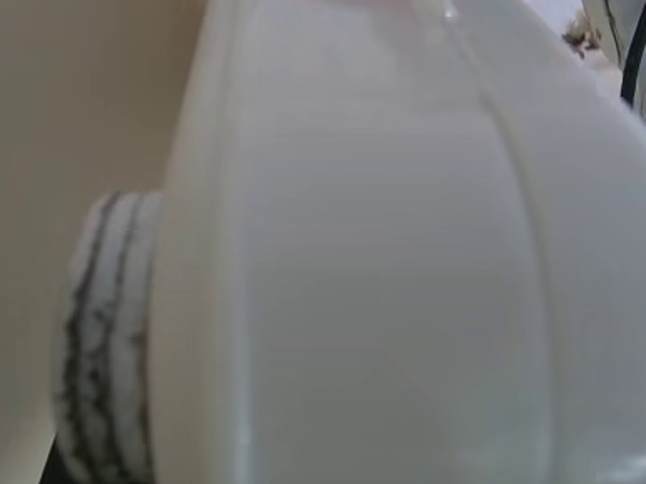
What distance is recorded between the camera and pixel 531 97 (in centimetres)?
6.9

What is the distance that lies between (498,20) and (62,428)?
67 mm

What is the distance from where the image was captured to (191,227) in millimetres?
61

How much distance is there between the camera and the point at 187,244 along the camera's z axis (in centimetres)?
6.1

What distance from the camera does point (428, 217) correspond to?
0.195ft

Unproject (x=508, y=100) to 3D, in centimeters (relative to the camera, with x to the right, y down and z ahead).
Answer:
(1.9, -1.5, 6.8)

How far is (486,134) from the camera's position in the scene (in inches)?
2.54

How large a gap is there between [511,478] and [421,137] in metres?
0.031

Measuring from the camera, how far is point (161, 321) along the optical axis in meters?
0.061

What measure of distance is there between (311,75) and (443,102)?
14 millimetres

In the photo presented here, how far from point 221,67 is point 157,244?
22 mm

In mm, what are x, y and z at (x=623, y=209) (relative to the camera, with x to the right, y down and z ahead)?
(28, -3, 62)

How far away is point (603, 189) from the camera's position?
2.48 inches

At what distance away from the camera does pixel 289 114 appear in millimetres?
65

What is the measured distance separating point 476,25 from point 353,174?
0.031 metres

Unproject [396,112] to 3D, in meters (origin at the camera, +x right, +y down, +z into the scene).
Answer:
(0.007, -0.013, 0.065)

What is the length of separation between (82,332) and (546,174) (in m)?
0.046

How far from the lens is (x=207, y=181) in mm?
62
